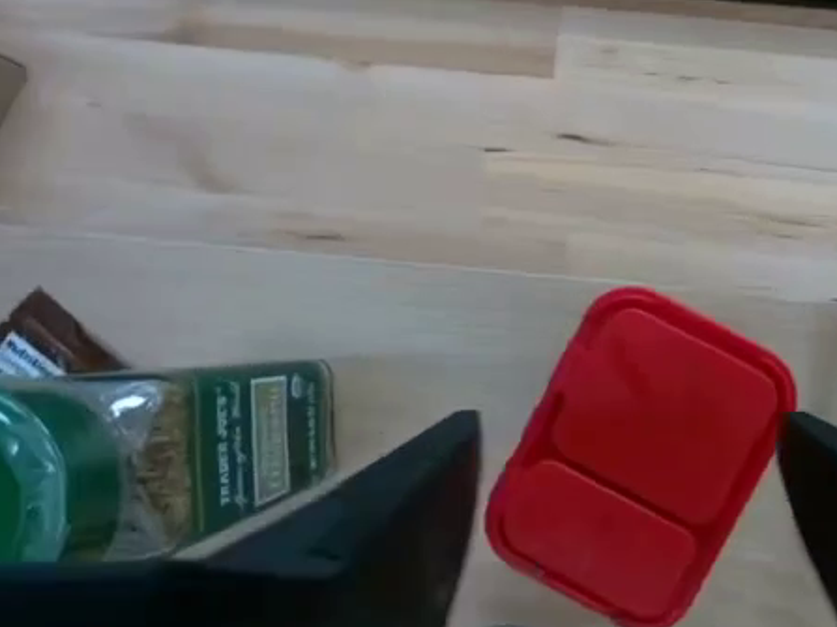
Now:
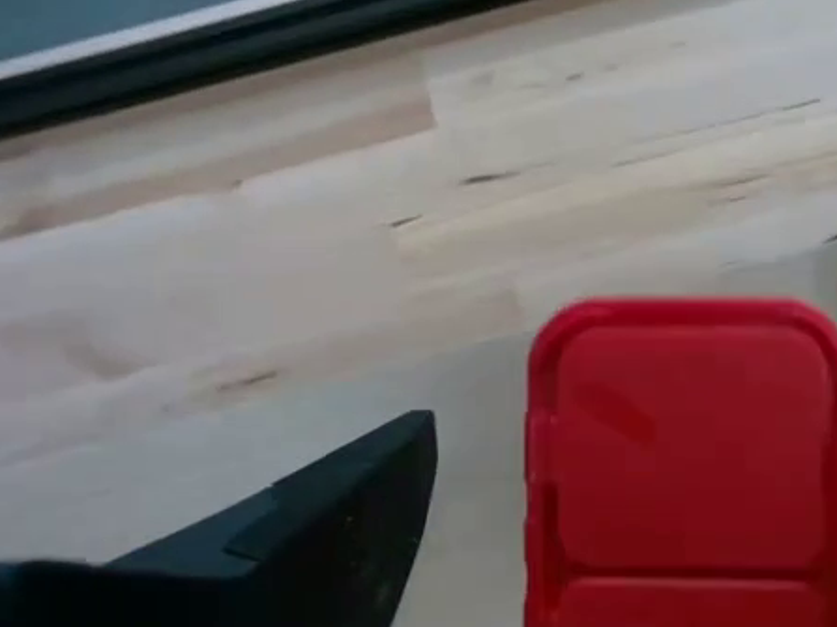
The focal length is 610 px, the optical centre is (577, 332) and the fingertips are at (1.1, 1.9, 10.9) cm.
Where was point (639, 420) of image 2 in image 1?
[641, 382]
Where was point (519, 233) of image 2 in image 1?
[589, 195]
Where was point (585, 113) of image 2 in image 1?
[684, 113]
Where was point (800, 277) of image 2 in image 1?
[801, 323]
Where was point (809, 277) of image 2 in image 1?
[808, 326]
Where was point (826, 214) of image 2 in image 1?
out of view
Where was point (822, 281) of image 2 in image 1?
[817, 332]
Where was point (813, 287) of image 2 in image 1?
[805, 334]
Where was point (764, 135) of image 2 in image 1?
[834, 191]
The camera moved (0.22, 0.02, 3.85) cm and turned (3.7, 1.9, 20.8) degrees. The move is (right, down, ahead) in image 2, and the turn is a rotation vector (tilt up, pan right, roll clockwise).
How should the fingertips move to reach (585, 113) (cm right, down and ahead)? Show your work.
In image 1: (684, 113)
Lens distortion: small
Without the rotation = (684, 113) rotated by (-3.7, -1.9, -20.8) degrees = (586, 137)
Parallax in y = 137 - 113 = 24 px
Pixels from centre = 137 - 332 = -195 px
Depth = (focal length × move down - pixels from centre × move ahead) / parallax = (610 × 0.02 - (-195) × 3.85) / 24 = (12.2 - (-750.75)) / 24 = 762.95 / 24 = 31.8 cm
Right of the camera = (x - centre x) × depth / focal length = (585 - 577) × 31.8 / 610 = 0.4 cm
Down from the camera = (y - centre y) × depth / focal length = (113 - 332) × 31.8 / 610 = -11.4 cm
Offset = (right, down, depth) - fingertips = (0.4, -11.4, 31.8) - (1.1, 1.9, 10.9) = (-0.7, -13.3, 20.9) cm
Between the fingers? no
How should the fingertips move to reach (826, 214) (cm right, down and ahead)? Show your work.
In image 1: out of view, so can't triangulate
Depth ≈ 31.5 cm
Right of the camera = (x - centre x) × depth / focal length = (826 - 577) × 31.5 / 610 = 12.9 cm
Down from the camera = (y - centre y) × depth / focal length = (214 - 332) × 31.5 / 610 = -6.1 cm
Offset = (right, down, depth) - fingertips = (12.9, -6.1, 31.5) - (1.1, 1.9, 10.9) = (11.8, -8.0, 20.6) cm
Between the fingers? no
